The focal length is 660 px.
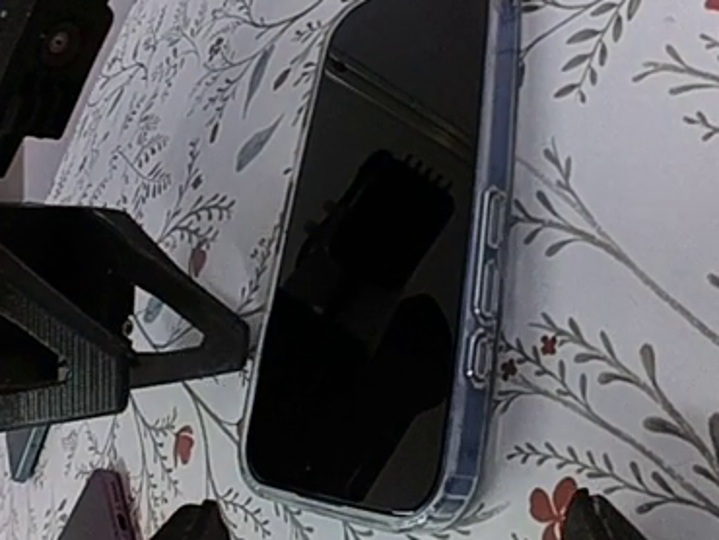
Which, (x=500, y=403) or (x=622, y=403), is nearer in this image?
(x=622, y=403)

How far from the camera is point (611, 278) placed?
116 millimetres

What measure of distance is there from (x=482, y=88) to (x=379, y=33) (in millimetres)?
54

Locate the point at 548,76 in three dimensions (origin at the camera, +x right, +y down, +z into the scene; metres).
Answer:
(0.043, -0.043, 0.141)

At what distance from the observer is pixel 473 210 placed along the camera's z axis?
0.133m

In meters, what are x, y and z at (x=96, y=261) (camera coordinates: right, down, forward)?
(-0.089, -0.002, 0.214)

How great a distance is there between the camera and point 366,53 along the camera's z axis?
0.184 m

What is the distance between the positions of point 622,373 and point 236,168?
0.602 ft

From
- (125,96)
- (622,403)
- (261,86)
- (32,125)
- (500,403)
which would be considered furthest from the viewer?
(125,96)

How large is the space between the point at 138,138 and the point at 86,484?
20.9cm

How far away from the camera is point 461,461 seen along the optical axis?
0.119 metres

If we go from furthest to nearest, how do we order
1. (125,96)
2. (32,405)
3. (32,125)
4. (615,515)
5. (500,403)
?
1. (125,96)
2. (32,125)
3. (32,405)
4. (500,403)
5. (615,515)

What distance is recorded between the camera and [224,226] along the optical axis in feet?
0.809

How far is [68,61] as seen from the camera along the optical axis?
189 millimetres

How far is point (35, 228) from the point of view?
0.659 ft

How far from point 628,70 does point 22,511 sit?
1.372ft

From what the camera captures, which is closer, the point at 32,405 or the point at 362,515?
the point at 362,515

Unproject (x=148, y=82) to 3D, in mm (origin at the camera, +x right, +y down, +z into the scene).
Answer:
(-140, -121, 409)

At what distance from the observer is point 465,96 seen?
0.145m

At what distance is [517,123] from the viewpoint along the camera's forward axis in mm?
145

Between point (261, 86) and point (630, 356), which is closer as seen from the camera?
point (630, 356)

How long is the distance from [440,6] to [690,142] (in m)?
0.081
